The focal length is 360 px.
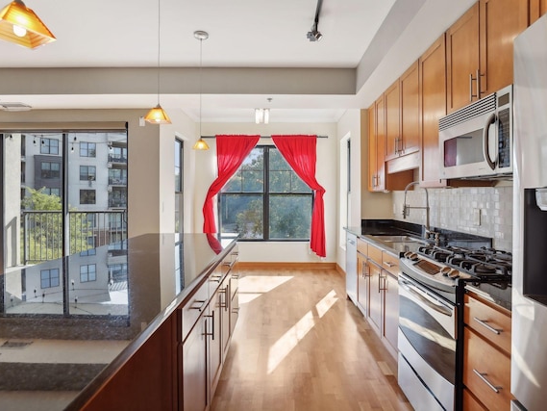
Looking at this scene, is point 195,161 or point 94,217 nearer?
point 94,217

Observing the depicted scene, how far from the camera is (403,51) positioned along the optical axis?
9.07ft

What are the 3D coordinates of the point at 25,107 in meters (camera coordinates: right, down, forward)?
(-2.94, -1.16, 4.30)

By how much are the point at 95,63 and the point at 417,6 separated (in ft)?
10.1

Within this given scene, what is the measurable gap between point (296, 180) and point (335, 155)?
0.79 metres

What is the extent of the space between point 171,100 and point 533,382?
3.96 m

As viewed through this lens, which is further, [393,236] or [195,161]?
[195,161]

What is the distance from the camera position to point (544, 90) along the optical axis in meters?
1.03

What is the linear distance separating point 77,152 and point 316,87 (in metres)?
3.29

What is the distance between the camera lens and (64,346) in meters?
0.79

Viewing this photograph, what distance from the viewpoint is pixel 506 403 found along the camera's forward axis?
54.3 inches

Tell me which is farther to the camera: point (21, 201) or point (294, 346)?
point (21, 201)

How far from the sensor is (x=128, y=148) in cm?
460

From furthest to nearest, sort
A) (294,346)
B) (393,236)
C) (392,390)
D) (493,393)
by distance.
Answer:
1. (393,236)
2. (294,346)
3. (392,390)
4. (493,393)

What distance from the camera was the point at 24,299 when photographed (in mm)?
1179

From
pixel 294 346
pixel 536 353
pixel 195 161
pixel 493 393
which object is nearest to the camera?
pixel 536 353

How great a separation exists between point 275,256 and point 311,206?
109 centimetres

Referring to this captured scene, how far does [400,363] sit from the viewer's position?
2.35 metres

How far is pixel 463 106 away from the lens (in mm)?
2202

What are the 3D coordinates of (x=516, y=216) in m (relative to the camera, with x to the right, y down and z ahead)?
(0.79, 0.03, 1.18)

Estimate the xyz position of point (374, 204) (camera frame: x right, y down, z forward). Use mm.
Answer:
(1232, -11, 4435)

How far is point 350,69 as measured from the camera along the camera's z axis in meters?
3.82

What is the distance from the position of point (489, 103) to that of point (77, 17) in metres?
2.92
